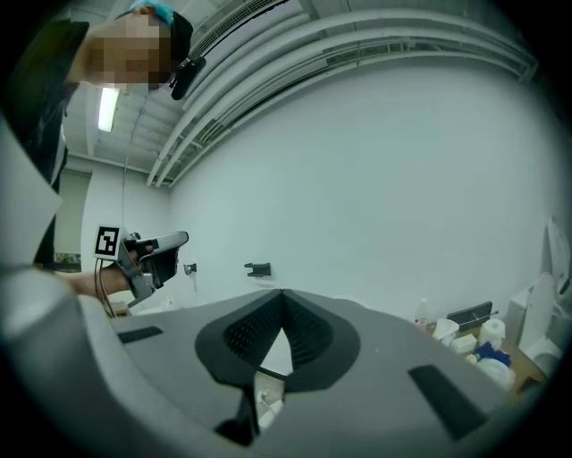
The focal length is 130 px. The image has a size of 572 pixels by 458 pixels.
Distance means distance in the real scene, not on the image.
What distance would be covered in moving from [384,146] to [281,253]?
94.7cm

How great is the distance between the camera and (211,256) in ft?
4.26

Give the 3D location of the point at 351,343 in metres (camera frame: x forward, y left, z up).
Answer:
(0.042, -0.029, -0.050)

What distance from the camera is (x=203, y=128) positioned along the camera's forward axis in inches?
50.28

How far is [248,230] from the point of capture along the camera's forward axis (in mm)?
1065

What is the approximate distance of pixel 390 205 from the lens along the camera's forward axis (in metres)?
0.61

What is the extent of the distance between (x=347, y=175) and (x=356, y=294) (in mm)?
690

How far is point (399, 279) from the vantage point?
21.53 inches

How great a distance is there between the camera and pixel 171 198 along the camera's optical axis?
7.105 feet

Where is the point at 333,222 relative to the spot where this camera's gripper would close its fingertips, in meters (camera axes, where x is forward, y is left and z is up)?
(0.647, -0.297, 0.069)

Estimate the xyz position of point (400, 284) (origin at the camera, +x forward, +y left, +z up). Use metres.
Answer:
(0.541, -0.613, -0.309)

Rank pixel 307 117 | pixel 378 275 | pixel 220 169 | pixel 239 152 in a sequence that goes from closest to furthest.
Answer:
1. pixel 378 275
2. pixel 307 117
3. pixel 239 152
4. pixel 220 169

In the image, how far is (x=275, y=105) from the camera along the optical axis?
1065 mm

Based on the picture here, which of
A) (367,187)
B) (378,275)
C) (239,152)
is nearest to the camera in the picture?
(378,275)

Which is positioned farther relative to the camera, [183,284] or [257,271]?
[183,284]

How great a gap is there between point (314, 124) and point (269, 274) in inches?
45.48

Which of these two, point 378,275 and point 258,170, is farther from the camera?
point 258,170

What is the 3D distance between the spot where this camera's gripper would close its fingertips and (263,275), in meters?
0.90

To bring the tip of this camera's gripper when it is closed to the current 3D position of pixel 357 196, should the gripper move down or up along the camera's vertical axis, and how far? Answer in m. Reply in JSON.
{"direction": "up", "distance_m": 0.215}

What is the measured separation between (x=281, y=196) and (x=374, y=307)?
903 millimetres

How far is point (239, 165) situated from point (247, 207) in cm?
45.7

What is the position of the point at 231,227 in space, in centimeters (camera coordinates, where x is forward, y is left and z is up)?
(116.5, 46.7, -2.4)

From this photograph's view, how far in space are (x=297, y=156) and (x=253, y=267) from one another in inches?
34.02

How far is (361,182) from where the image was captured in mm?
689

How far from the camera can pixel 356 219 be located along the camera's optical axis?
2.276 ft

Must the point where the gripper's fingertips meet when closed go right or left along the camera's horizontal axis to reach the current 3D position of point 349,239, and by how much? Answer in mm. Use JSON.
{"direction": "right", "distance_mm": 370}

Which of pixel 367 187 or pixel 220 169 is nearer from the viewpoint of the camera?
pixel 367 187
